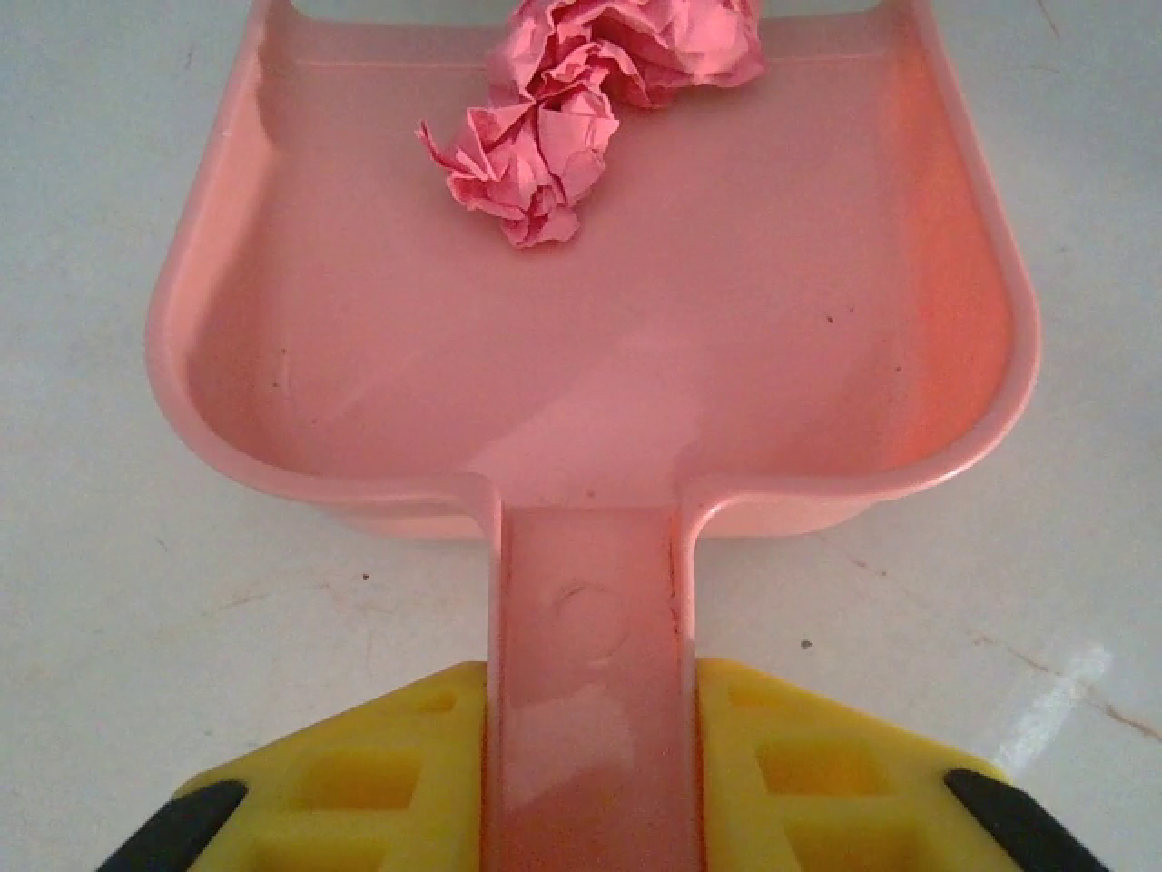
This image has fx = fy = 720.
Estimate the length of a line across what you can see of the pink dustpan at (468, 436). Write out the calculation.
Actual size ≈ 11.4 cm
Edges: (182, 436), (1001, 436)
Size in the image = 1001 - 182 = 819 px
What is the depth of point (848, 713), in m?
0.078
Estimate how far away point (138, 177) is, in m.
0.168
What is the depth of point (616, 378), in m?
0.140
